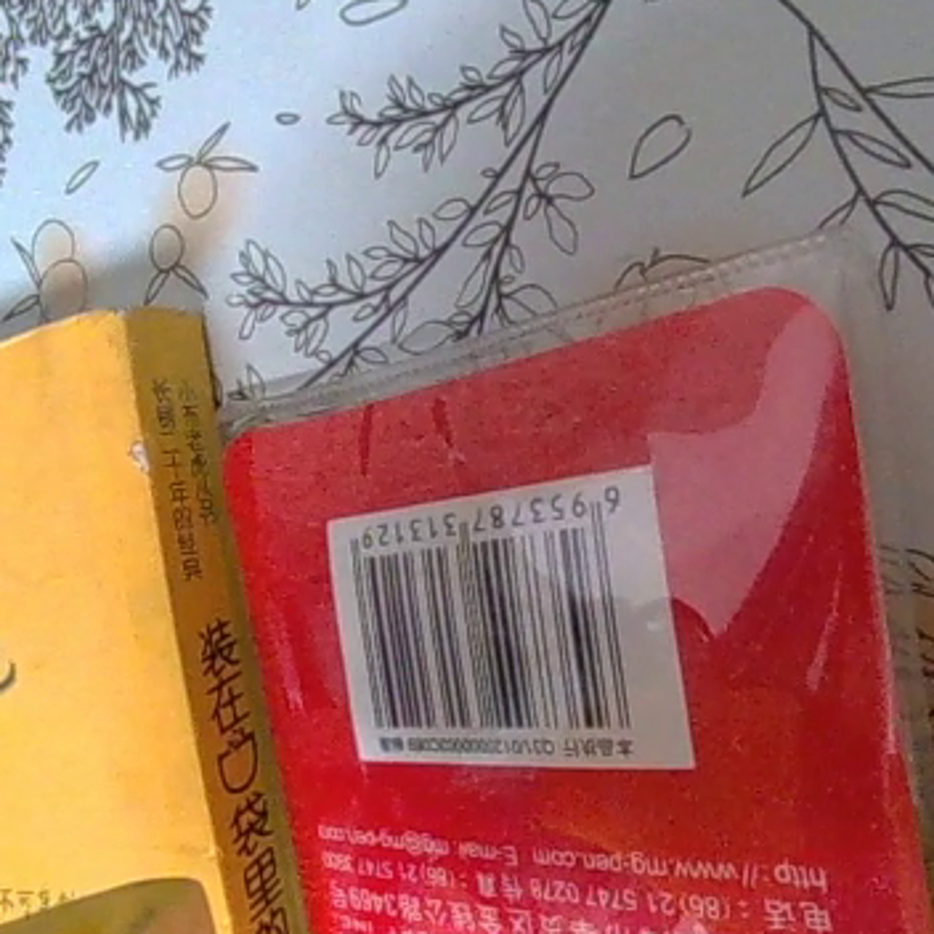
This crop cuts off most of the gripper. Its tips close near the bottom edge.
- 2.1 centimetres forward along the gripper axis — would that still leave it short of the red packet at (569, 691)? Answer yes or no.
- no
